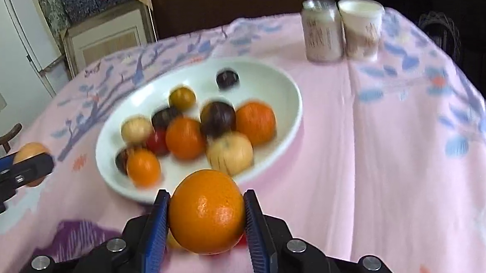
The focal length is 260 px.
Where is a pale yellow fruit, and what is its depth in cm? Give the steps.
Position in the image: (230, 155)
Endpoints: (210, 164), (251, 144)
Apparent size = sqrt((251 - 210)**2 + (164 - 144)**2) = 46 px
Physical size ~ 4.2 cm
Depth = focal length * physical size / apparent size = 260 * 4.2 / 46 = 23.7 cm
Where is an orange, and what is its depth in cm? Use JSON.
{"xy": [206, 210], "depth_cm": 10.2}
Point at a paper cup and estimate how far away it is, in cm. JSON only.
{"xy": [360, 14], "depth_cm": 28.5}
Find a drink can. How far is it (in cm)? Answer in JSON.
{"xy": [320, 16], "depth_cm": 32.0}
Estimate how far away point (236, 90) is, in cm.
36.3
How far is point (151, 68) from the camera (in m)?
0.53
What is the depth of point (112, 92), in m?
0.50
